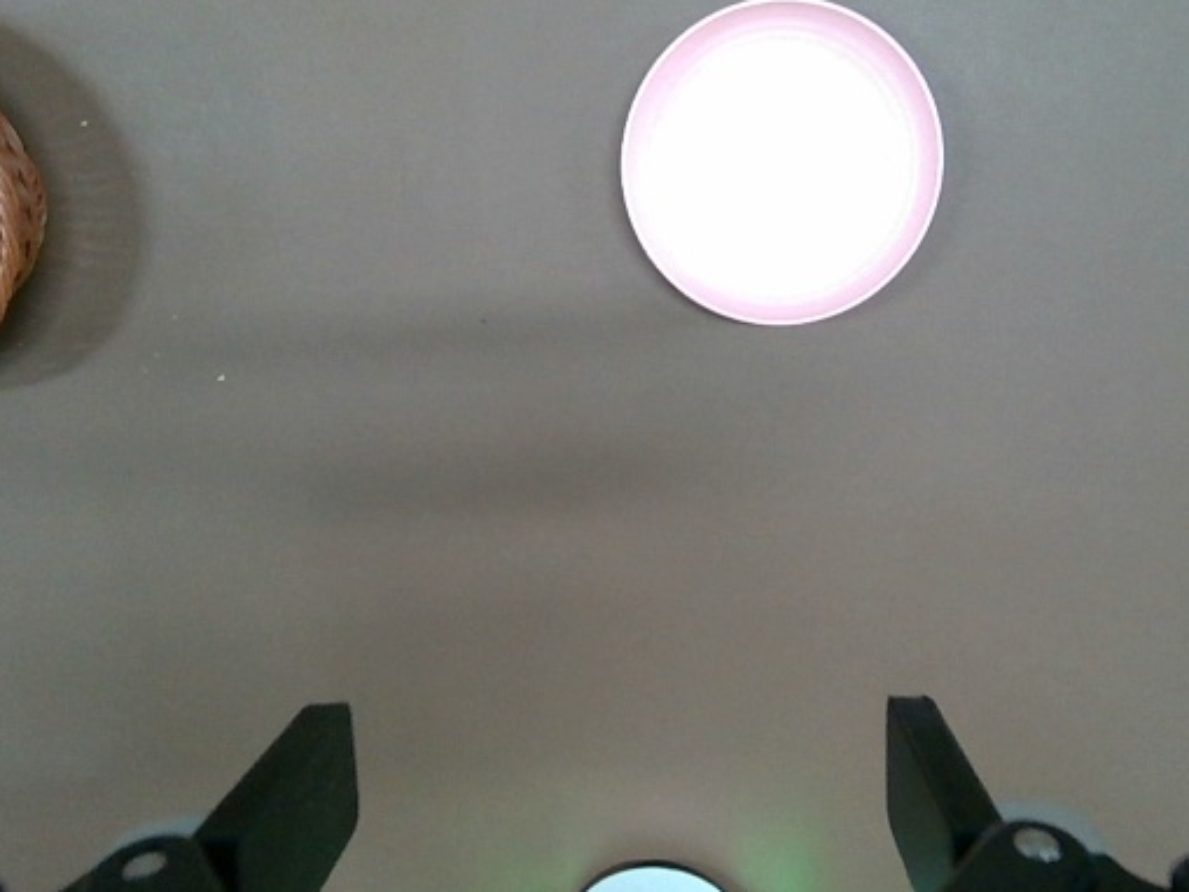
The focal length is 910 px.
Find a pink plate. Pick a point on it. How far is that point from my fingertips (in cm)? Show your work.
Where the fingertips would meet: at (620, 713), depth ~ 16.4 cm
Pink plate: at (781, 136), depth ~ 56.1 cm
Forward = object depth - fingertip depth = 56.1 - 16.4 = 39.7 cm
Right of the fingertips ~ 7.3 cm
Down from the fingertips ~ -21.4 cm
Total distance = sqrt(forward**2 + right**2 + down**2) = sqrt(39.7**2 + 7.3**2 + (-21.4)**2) = 45.7 cm
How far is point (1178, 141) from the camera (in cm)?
56.1
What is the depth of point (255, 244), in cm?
60.2
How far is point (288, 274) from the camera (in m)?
0.606
